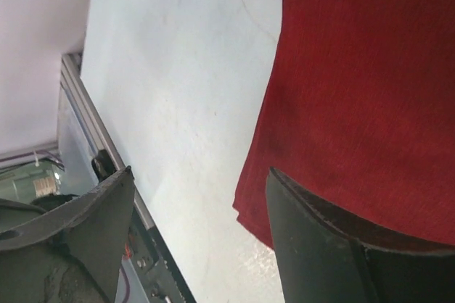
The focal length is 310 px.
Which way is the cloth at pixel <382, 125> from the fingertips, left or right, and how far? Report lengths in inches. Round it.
right 4 inches
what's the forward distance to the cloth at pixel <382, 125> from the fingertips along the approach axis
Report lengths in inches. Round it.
1 inch
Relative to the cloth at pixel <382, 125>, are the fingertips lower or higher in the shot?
lower
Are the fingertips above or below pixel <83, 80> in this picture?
below
